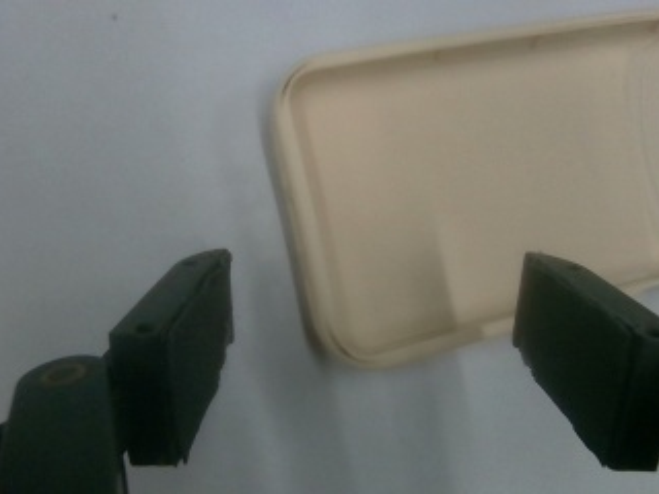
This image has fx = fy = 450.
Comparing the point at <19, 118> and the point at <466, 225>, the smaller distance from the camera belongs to the point at <19, 118>.
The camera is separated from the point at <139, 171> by 11 centimeters.
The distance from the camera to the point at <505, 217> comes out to 13 centimeters.
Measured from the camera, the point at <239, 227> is 12 centimeters away.
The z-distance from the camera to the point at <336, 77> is 12 centimeters.
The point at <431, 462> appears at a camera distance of 13 centimeters.
